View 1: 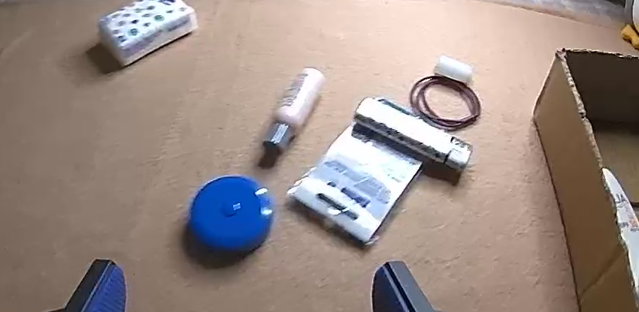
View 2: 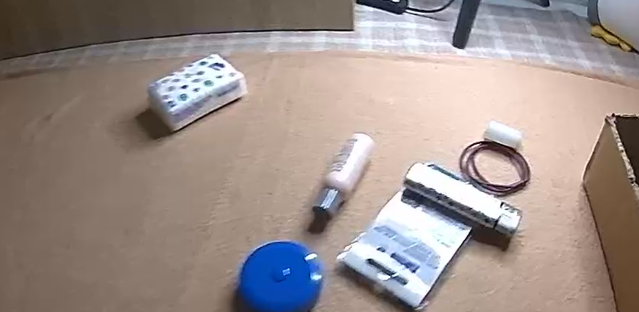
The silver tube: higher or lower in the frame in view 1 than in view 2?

higher

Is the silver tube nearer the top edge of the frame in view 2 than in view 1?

no

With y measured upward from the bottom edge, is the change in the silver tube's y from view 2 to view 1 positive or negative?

positive

